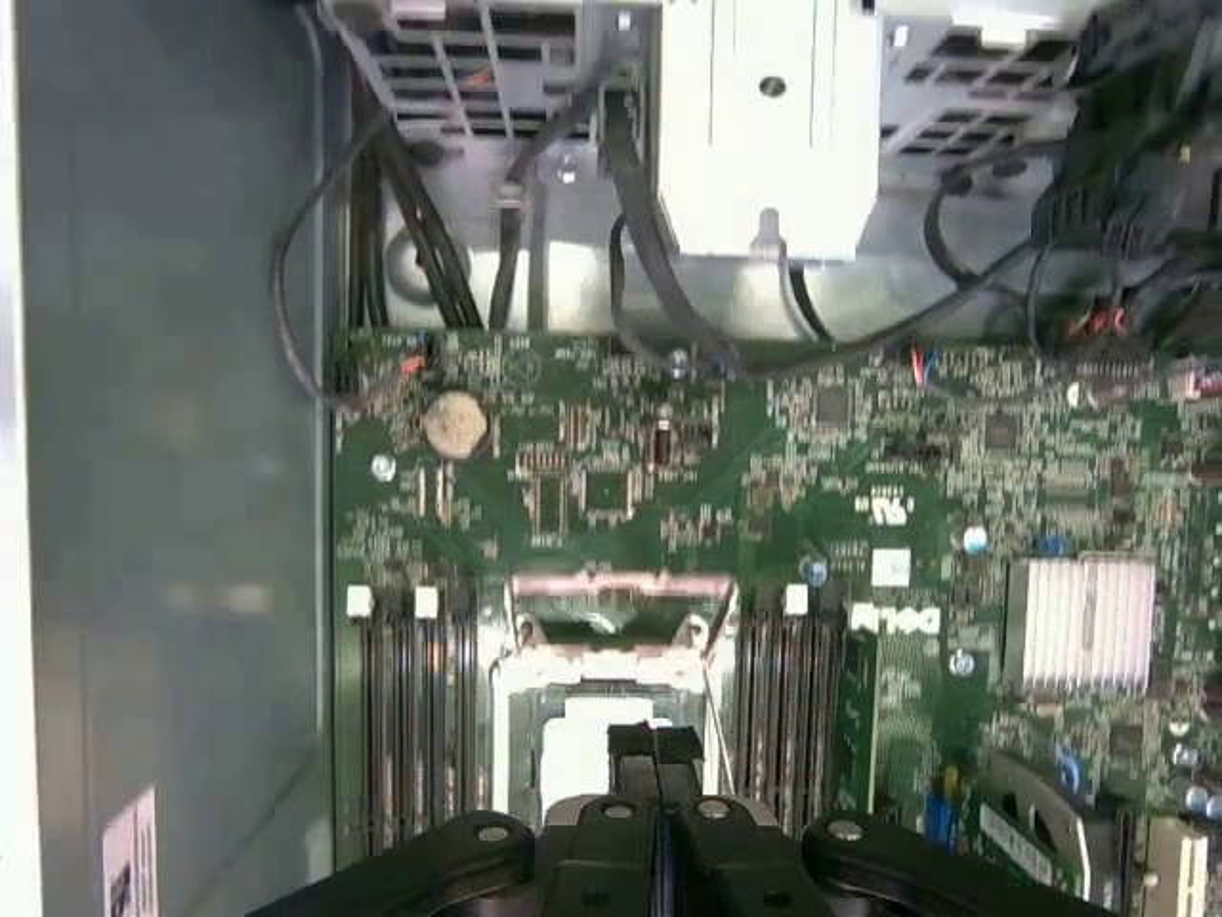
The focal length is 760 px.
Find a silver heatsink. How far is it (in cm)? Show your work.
Location: (1079, 616)
Endpoints: (1007, 624), (1152, 624)
Size in pixels = 1152 - 1007 = 145 px
Real size: about 4.9 cm
Depth = focal length * real size / size in pixels = 760 * 4.9 / 145 = 25.7 cm
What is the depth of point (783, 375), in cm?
24.1
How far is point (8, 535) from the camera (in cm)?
9.7
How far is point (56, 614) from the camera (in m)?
0.105
